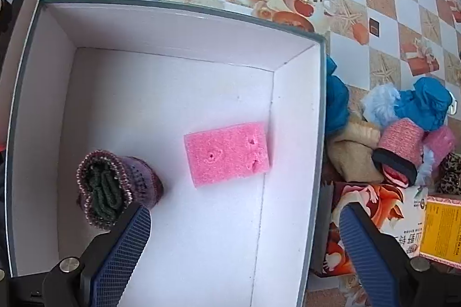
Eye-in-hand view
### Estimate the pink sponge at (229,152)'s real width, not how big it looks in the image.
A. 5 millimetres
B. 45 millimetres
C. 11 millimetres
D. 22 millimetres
B

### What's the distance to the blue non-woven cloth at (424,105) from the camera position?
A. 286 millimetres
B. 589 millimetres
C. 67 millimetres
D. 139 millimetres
A

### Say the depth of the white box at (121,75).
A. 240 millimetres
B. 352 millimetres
A

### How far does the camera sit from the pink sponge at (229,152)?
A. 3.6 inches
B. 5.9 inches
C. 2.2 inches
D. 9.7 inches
D

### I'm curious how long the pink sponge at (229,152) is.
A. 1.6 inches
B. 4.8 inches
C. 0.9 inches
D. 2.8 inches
D

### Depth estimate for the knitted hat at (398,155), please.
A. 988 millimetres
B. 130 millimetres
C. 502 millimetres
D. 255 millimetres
D

